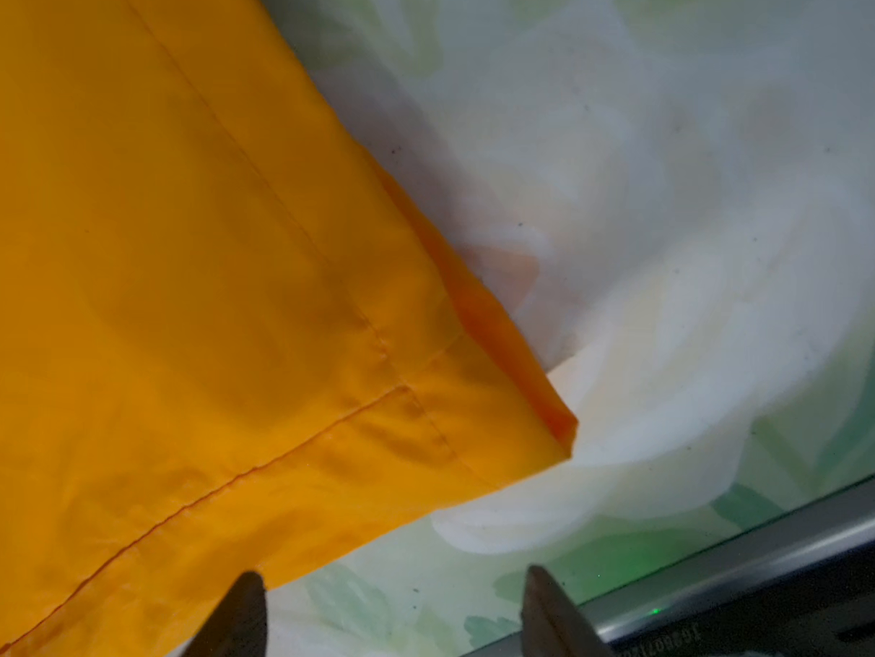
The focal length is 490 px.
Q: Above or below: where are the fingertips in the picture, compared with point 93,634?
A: In the picture, the fingertips are above point 93,634.
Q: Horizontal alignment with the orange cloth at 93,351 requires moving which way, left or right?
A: Confirmed: left.
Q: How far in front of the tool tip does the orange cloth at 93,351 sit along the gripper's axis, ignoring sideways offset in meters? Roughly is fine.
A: It's 0.06 m.
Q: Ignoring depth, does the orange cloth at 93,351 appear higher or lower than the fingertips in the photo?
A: In the photo, the orange cloth at 93,351 appears higher than the fingertips.
